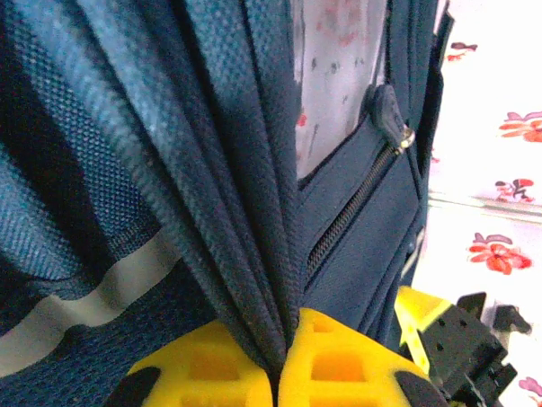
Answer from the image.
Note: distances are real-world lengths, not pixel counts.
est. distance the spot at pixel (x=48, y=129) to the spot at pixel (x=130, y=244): 0.032 m.
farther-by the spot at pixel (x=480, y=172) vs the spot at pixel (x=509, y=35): 0.281 m.
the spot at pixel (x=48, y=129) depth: 0.070 m.
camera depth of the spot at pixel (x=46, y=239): 0.077 m.
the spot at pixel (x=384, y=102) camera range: 0.180 m.
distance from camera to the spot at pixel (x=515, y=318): 0.310 m.
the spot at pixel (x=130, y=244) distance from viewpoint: 0.087 m.
